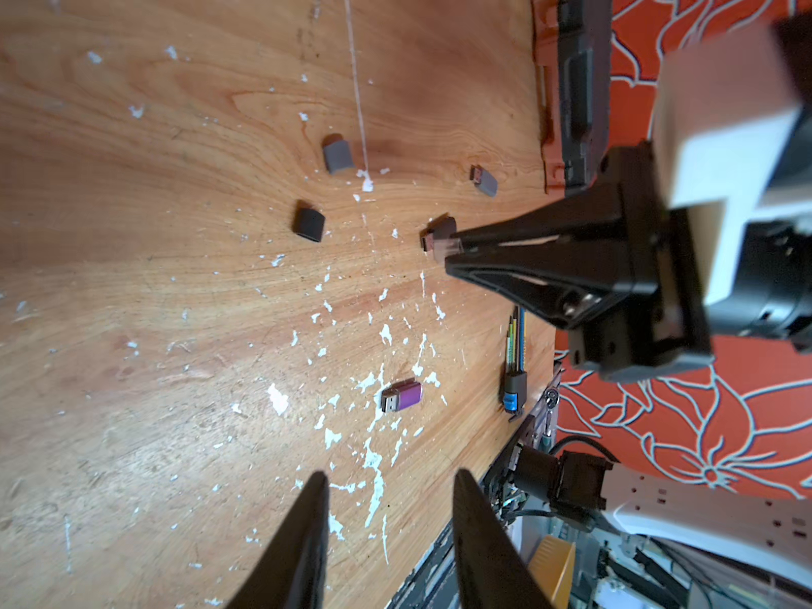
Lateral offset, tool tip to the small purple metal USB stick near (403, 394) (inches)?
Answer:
0.4 inches to the right
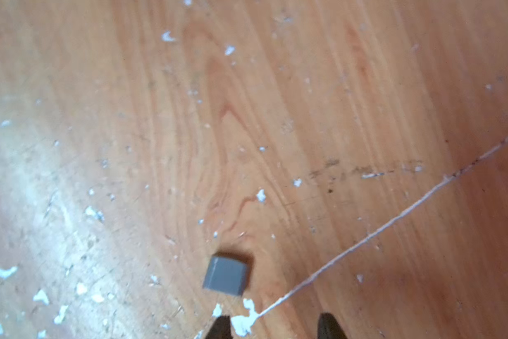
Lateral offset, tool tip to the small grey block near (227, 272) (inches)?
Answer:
0.9 inches to the left
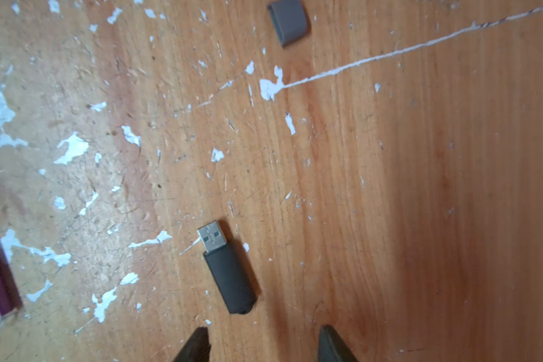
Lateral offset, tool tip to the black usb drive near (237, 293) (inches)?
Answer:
0.6 inches to the left
